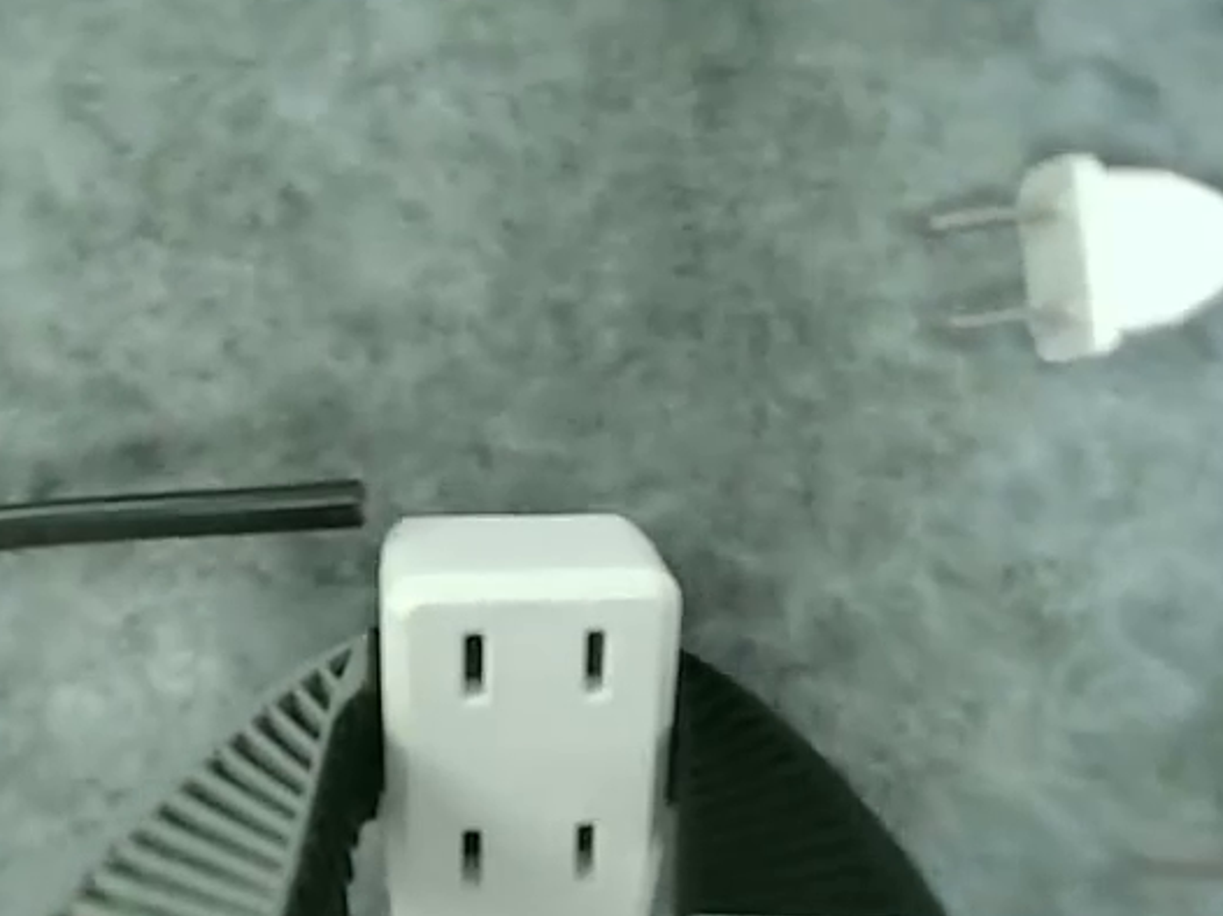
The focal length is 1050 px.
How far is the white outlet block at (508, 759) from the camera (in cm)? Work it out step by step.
Real size ≈ 2.8 cm
Endpoints: (384, 759), (666, 759)
Size in the image = 666 - 384 = 282 px
Distance = focal length * real size / size in the image = 1050 * 2.8 / 282 = 10.4 cm
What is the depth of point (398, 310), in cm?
12.5
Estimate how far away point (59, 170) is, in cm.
11.9
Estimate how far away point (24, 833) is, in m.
0.122
